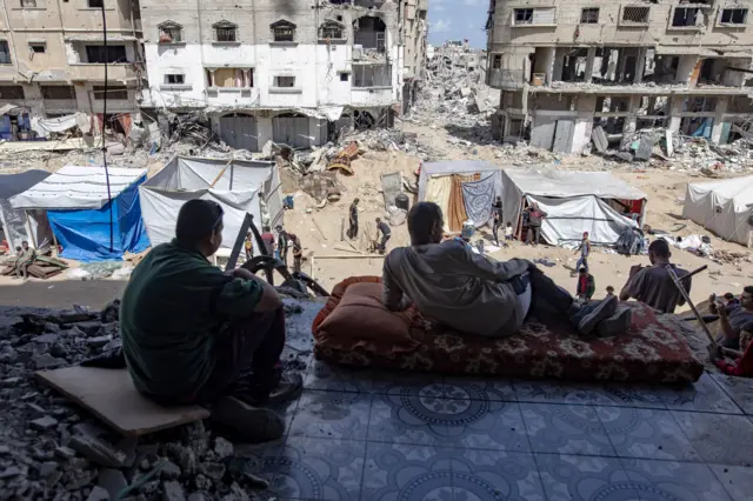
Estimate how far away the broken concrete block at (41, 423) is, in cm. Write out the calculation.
Endpoints: (32, 427), (56, 419)
Actual span ≈ 12.3 cm
Span in the image = √((56 - 32)² + (427 - 419)²) = 25 px
Focal length ≈ 510 px
Depth = focal length × actual span / span in the image = 510 × 12.3 / 25 = 250.9 cm
